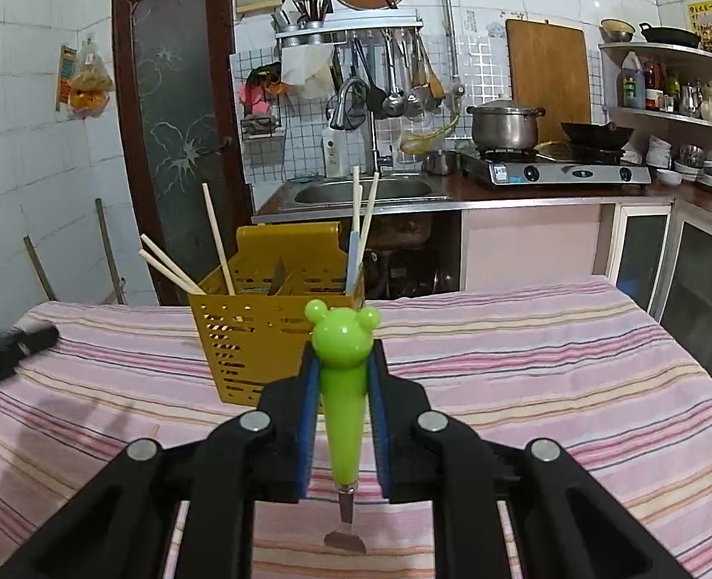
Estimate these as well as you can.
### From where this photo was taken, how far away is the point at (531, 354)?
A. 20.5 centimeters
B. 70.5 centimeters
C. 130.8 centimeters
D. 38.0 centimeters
D.

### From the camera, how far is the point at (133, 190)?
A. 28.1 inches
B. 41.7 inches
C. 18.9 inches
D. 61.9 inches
D.

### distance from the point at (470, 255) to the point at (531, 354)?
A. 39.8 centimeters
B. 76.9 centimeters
B.

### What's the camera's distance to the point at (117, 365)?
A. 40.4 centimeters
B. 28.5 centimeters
A.

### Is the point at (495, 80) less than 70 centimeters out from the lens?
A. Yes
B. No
B.

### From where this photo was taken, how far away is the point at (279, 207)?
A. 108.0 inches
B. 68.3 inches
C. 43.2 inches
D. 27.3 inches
C.

